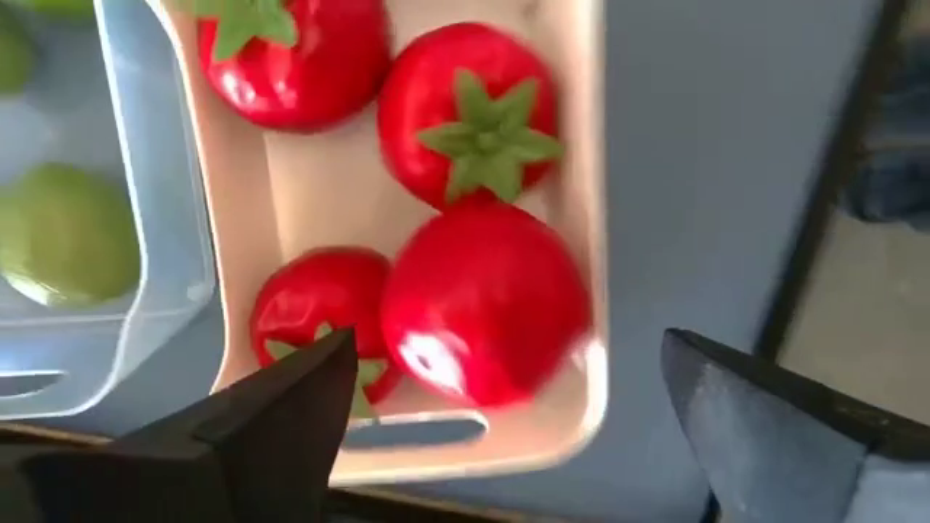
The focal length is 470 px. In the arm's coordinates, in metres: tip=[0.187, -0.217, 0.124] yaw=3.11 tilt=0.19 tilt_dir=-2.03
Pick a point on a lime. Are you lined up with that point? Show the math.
Lime: pixel (69, 244)
Spot straight below the gripper: (495, 311)
Gap right in the image ≈ -0.169 m
Gap up in the image ≈ 0.013 m
Image right, in the arm's axes = (cos(yaw), sin(yaw)) = (cos(3.11), sin(3.11)) = (-1.000, 0.032)
Image up, in the arm's axes = (-sin(yaw), cos(yaw)) = (-0.032, -1.000)
Move = gap right · image right + gap up · image up = -0.169 · (-1.000, 0.032) + 0.013 · (-0.032, -1.000) = (0.169, -0.018) m
Goal = tip + move = (0.187, -0.217) + (0.169, -0.018) = (0.356, -0.235) m
Distance to move = √(0.169² + (-0.018)²) = 0.170 m
Lined up (within 0.02 m)? 0.170 ≥ 0.02, so no
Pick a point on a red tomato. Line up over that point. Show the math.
Red tomato: pixel (486, 310)
Spot straight below the gripper: (495, 311)
Gap right in the image ≈ -0.003 m
Gap up in the image ≈ 0.000 m
Image right, in the arm's axes = (cos(yaw), sin(yaw)) = (cos(3.11), sin(3.11)) = (-1.000, 0.032)
Image up, in the arm's axes = (-sin(yaw), cos(yaw)) = (-0.032, -1.000)
Move = gap right · image right + gap up · image up = -0.003 · (-1.000, 0.032) + 0.000 · (-0.032, -1.000) = (0.003, 0.000) m
Goal = tip + move = (0.187, -0.217) + (0.003, 0.000) = (0.190, -0.217) m
Distance to move = √(0.003² + 0.000²) = 0.003 m
Already lined up (within 0.02 m)? 0.003 < 0.02, so yes
